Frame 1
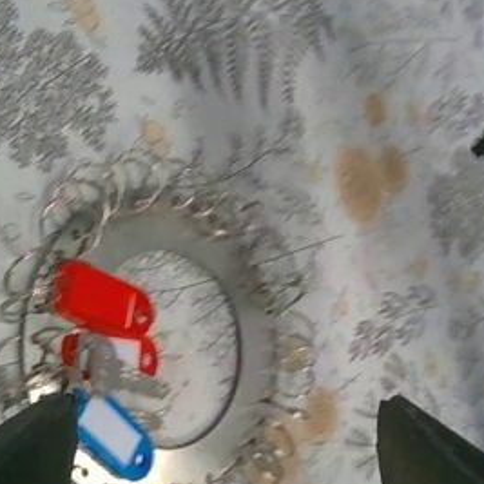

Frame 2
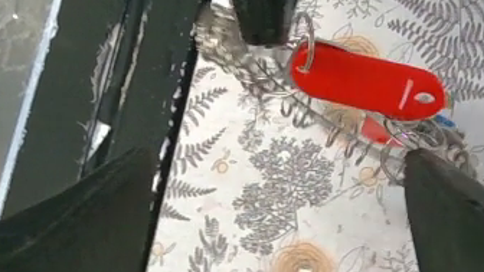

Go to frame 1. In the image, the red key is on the left.
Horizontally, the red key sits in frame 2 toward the right.
